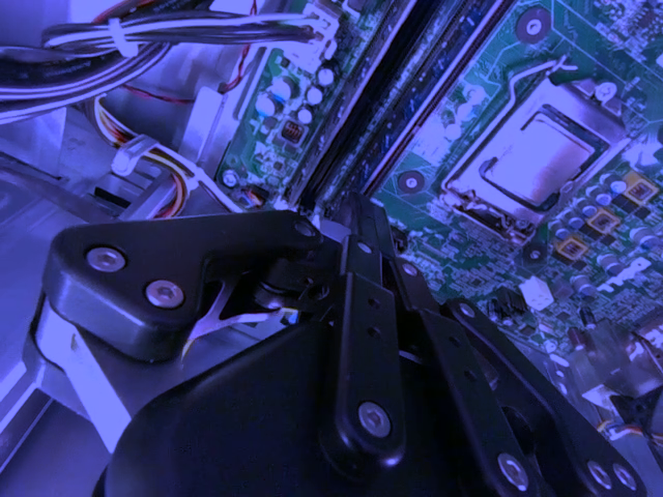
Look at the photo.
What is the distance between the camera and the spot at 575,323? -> 23.1 cm
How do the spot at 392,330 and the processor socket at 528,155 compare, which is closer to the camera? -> the spot at 392,330
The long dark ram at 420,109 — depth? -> 16.7 cm
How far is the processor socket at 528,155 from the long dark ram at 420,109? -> 5.0 cm
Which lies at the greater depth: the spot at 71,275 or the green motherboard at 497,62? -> the green motherboard at 497,62
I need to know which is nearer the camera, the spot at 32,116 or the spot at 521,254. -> the spot at 32,116
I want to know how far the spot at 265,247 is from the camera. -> 10.5 cm
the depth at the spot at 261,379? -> 7.0 cm
